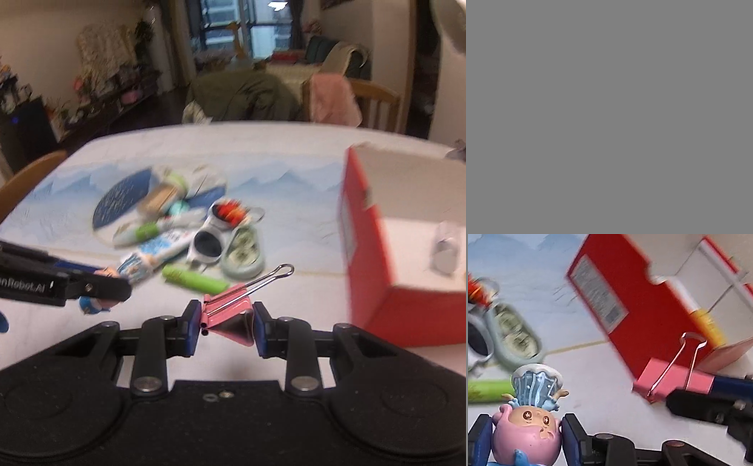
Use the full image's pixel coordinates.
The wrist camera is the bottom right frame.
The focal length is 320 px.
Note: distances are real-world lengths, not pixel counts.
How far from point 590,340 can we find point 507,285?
11.8cm

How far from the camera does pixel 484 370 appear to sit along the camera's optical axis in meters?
0.280

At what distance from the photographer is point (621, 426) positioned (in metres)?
0.333

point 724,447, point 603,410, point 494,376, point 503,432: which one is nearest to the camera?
point 503,432

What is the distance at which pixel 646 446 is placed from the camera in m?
0.333

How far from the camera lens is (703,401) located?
18.3 centimetres

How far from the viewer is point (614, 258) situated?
0.371 metres

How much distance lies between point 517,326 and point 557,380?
167 mm

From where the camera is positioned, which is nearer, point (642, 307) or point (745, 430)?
point (745, 430)

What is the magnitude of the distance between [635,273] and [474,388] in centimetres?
21.2

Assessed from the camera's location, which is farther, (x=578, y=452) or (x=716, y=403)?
(x=716, y=403)

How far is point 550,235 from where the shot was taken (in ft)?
1.609

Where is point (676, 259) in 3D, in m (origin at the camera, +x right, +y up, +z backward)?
(0.128, 0.165, -0.584)

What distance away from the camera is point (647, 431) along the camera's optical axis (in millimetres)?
348

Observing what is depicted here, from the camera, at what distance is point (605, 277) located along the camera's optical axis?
388 millimetres

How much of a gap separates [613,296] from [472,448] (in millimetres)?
302

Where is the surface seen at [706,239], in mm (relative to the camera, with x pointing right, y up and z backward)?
(190, 201, -567)
